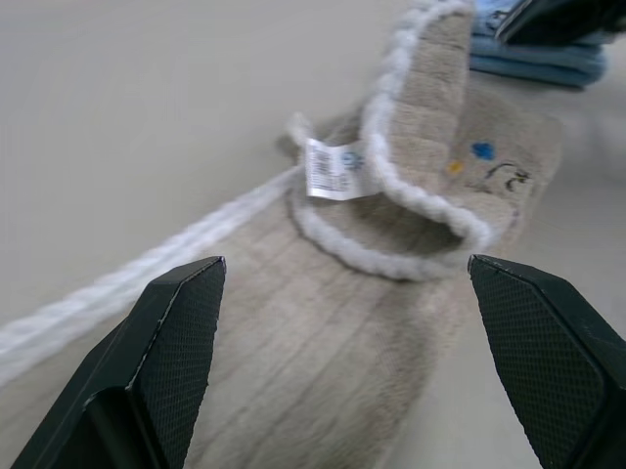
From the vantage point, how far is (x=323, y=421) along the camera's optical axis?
113 millimetres

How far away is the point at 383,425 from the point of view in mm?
113

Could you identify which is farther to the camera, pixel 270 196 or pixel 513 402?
pixel 270 196

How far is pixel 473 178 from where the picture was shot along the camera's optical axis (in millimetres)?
180

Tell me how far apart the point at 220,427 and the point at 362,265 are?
7.6 cm

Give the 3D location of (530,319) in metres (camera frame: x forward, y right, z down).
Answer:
(0.075, 0.043, 0.016)

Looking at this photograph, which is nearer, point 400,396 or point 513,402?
point 513,402

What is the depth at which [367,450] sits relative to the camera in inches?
4.26

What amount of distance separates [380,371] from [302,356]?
0.03 meters

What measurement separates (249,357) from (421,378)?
0.06 metres

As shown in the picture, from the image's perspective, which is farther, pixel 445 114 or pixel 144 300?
pixel 445 114

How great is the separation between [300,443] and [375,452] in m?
0.02

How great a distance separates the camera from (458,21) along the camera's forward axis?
0.16 meters

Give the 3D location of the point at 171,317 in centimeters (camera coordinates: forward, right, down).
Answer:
(7.0, -2.6, 1.5)

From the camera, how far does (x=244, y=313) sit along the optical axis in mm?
135

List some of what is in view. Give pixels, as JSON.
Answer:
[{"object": "white tag", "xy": [330, 169]}]

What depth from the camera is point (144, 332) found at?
0.212ft

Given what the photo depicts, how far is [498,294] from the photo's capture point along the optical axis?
8.9cm
